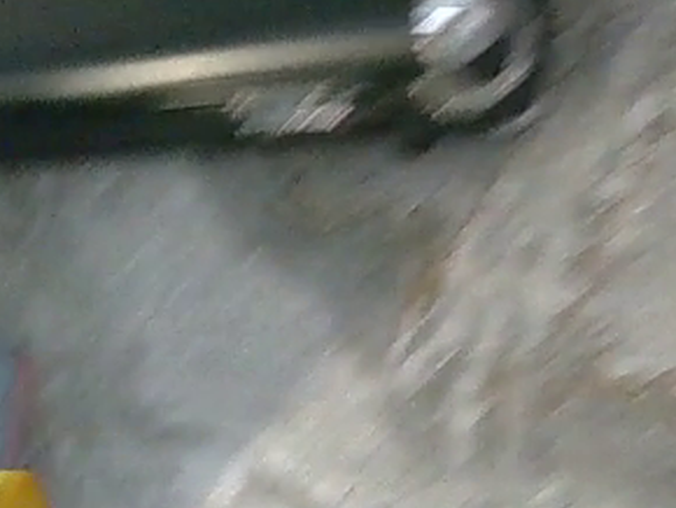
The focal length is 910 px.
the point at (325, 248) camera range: 28.4 cm
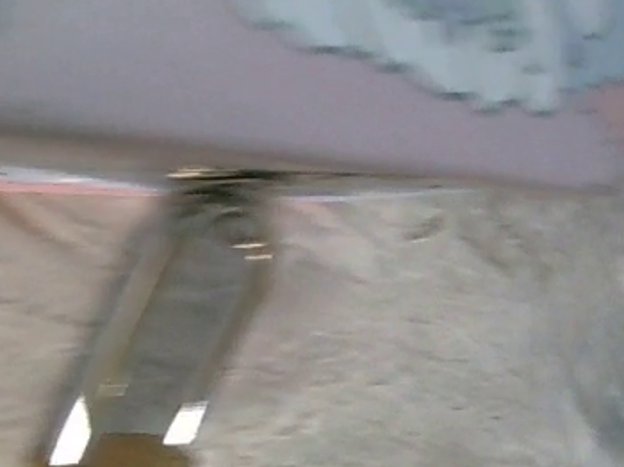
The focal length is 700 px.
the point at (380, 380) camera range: 20.2 cm
